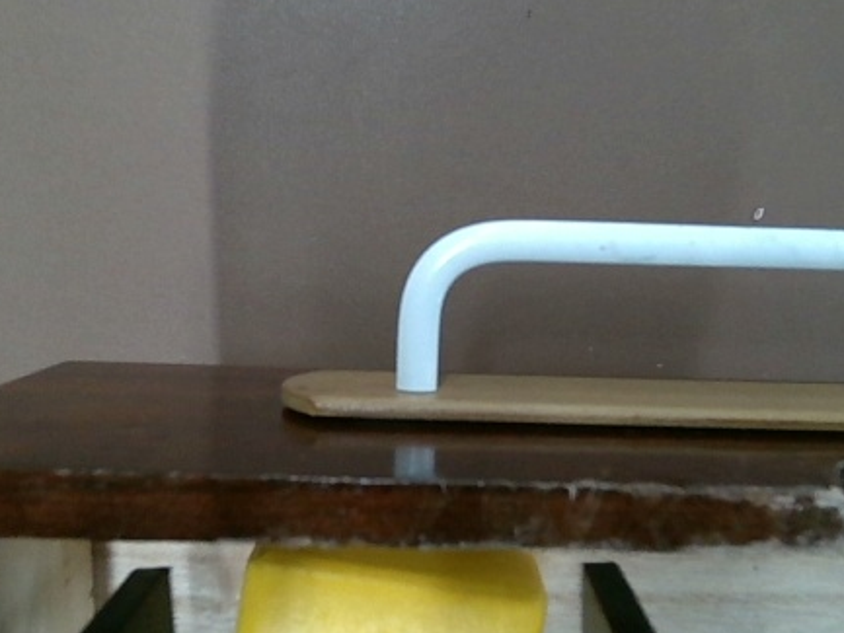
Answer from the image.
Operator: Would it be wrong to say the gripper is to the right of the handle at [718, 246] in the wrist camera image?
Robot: yes
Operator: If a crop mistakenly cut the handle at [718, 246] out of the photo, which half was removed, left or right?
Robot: right
